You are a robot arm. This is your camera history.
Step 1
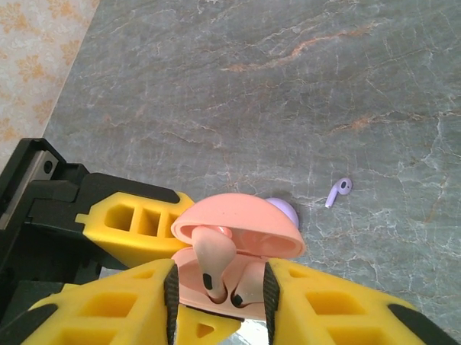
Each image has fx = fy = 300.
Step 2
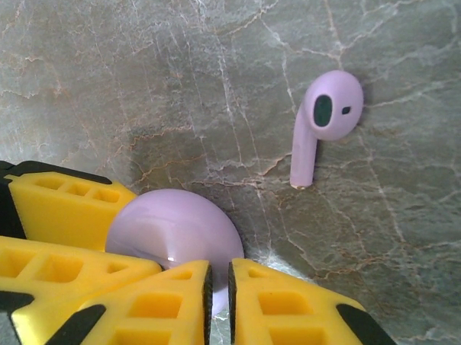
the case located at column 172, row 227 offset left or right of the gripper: Left 1.5 centimetres
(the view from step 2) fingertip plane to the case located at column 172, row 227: 0.8 centimetres
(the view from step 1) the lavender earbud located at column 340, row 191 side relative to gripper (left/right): Right
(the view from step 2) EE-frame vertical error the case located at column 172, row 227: Up 1.1 centimetres
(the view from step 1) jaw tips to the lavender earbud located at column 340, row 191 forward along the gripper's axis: 16.0 centimetres
